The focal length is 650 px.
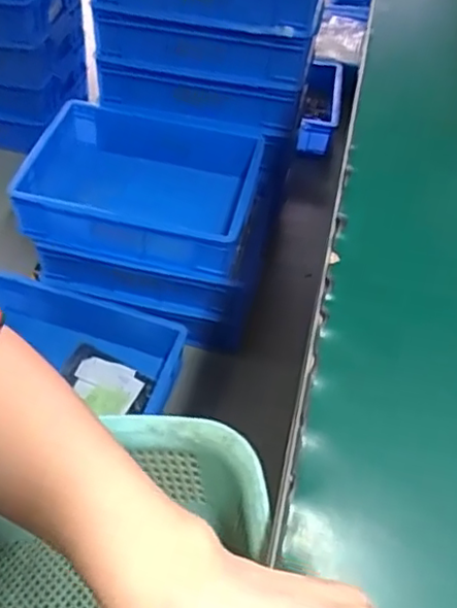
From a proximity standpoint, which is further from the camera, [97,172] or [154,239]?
[97,172]

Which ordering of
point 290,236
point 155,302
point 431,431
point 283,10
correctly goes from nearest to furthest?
point 431,431 → point 283,10 → point 155,302 → point 290,236

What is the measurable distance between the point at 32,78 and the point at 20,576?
128.6 centimetres

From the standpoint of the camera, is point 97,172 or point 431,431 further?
point 97,172

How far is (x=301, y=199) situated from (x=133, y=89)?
49.9cm

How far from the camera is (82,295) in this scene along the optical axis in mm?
1204

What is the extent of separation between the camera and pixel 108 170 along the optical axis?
50.80 inches

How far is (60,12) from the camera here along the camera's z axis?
1.485m

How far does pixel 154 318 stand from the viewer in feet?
3.939

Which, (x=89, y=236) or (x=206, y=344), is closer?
(x=89, y=236)

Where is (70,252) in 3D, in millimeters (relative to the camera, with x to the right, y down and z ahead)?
(-290, -95, 1156)

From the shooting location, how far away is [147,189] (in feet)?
4.320

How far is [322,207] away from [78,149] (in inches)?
22.45

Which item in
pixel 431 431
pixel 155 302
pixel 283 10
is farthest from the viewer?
pixel 155 302

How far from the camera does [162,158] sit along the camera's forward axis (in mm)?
1283

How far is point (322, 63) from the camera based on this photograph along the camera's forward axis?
1.781m

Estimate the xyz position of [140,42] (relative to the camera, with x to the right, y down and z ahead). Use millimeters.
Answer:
(-160, -477, 1141)

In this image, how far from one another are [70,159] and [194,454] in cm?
101.7

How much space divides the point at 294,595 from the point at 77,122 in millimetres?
1159

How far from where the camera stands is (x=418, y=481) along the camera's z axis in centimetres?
85.7

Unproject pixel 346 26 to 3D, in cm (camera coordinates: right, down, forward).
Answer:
(33.8, -81.0, 186.9)

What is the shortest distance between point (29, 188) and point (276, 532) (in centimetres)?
91.8

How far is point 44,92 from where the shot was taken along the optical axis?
1.523 m
